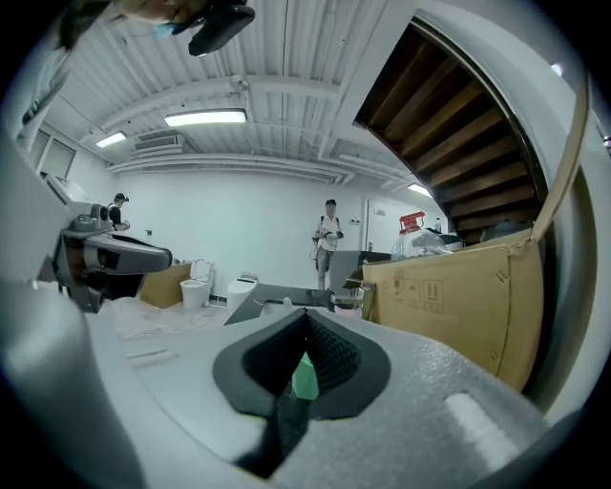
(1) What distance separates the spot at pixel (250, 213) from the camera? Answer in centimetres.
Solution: That's 245.2 centimetres.
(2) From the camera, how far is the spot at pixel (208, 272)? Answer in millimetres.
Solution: I'd estimate 2132 millimetres.
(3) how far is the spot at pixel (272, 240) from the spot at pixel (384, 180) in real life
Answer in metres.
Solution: The distance is about 2.414 metres.
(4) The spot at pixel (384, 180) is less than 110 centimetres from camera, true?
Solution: no
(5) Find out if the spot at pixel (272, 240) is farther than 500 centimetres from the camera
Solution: no
